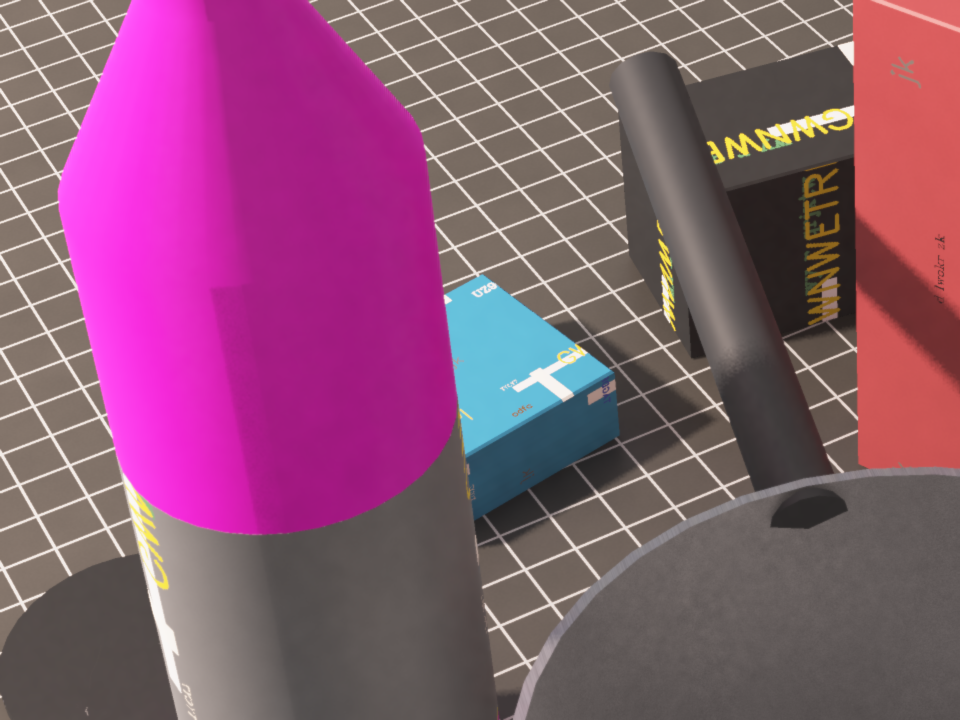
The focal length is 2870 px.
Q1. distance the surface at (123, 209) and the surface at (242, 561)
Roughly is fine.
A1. Around 101 mm.

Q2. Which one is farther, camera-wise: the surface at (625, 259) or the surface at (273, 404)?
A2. The farther one is the surface at (625, 259).

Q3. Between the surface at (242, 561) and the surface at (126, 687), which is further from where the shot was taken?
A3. The surface at (126, 687) is further.

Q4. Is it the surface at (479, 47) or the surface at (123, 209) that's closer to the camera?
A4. Should be the surface at (123, 209).

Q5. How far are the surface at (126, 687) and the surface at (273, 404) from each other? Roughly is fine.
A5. My estimate is 229 mm.

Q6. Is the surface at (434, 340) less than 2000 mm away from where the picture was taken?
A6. Yes.

